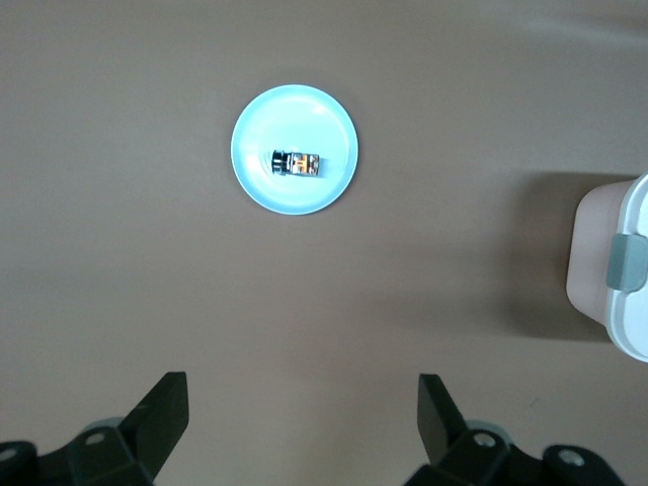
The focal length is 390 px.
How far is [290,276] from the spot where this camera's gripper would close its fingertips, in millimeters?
450

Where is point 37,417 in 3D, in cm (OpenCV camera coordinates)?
(-48.3, 28.4, 65.0)

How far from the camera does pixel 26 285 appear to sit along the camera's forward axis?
0.624 m

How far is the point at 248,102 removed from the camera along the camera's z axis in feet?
1.914

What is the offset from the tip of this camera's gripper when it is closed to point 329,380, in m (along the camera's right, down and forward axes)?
(0.014, 0.151, 0.465)

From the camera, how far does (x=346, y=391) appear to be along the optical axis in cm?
63.0

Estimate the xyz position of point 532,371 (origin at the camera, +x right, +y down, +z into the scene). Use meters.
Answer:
(0.325, 0.196, 0.618)

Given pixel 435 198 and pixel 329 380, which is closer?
pixel 435 198

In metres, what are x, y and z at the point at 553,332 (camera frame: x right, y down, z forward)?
(0.354, 0.134, 0.610)

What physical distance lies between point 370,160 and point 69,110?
46.3 centimetres

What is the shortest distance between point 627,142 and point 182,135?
66.1 centimetres

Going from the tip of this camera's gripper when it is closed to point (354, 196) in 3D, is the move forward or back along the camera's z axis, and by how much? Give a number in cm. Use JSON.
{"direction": "forward", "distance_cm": 43.1}

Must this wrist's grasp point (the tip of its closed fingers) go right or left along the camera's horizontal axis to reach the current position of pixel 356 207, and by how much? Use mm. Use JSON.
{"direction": "right", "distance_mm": 55}

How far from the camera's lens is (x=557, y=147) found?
57.7 cm

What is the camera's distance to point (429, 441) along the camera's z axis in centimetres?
13.4

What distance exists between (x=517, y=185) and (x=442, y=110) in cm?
15.9

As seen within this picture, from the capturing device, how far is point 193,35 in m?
0.574

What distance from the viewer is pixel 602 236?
0.499 m

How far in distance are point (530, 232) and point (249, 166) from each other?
1.428ft

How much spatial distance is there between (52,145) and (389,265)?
55.1cm

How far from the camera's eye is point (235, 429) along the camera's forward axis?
643mm

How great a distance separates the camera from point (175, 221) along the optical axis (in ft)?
1.989

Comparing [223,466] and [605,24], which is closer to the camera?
[605,24]

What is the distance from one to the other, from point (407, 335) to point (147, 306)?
41.6 cm
